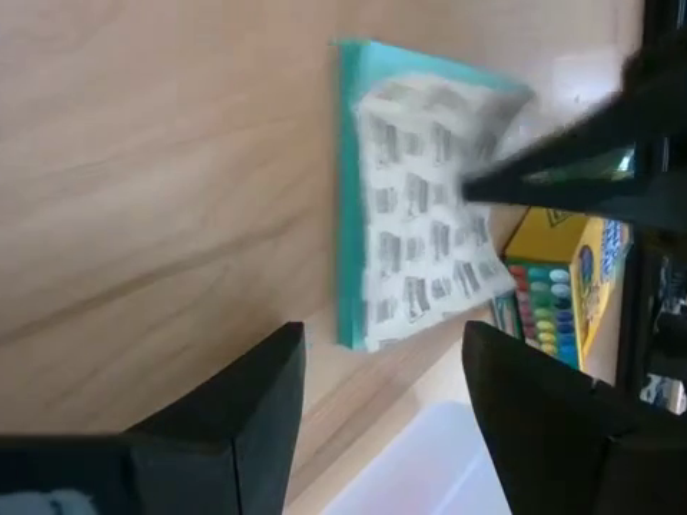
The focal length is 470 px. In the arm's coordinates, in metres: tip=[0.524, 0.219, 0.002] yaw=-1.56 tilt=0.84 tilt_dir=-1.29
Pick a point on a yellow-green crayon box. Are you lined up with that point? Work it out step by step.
Yellow-green crayon box: at (567, 248)
Going straight down, the gripper lands at: (322, 321)
Gap right in the picture ≈ 0.113 m
Gap up in the picture ≈ 0.011 m
Picture right, in the arm's axes = (cos(yaw), sin(yaw)) = (cos(-1.56), sin(-1.56)) = (0.011, -1.000)
Picture up, in the arm's axes = (-sin(yaw), cos(yaw)) = (1.000, 0.011)
Move = gap right × picture right + gap up × picture up = 0.113 × (0.011, -1.000) + 0.011 × (1.000, 0.011) = (0.012, -0.113) m
Target = tip + move = (0.524, 0.219) + (0.012, -0.113) = (0.536, 0.106) m
Distance to move = √(0.012² + (-0.113)²) = 0.114 m
Lined up (within 0.02 m)? 0.114 ≥ 0.02, so no
